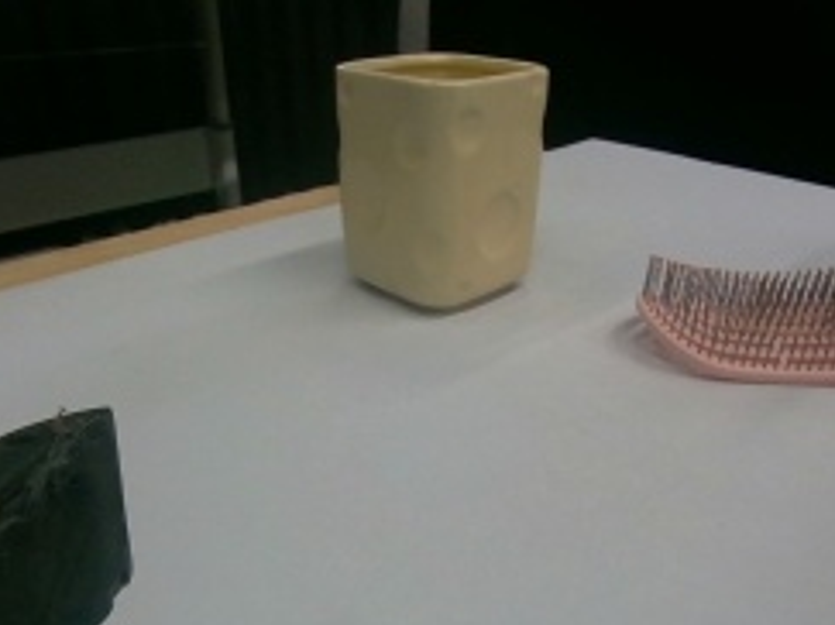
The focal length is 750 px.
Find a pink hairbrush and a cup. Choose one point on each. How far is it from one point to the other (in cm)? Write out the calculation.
Pink hairbrush: at (816, 324), depth ~ 33.7 cm
Cup: at (441, 111), depth ~ 32.0 cm
Difference in the image plane ~ 19.2 cm
Depth difference = 33.7 - 32.0 = 1.7 cm
Total distance = sqrt(difference in the image plane**2 + depth difference**2) = sqrt(19.2**2 + 1.7**2) = 19.3 cm
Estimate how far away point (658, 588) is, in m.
0.219
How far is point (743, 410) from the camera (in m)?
0.303
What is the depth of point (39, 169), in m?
1.599
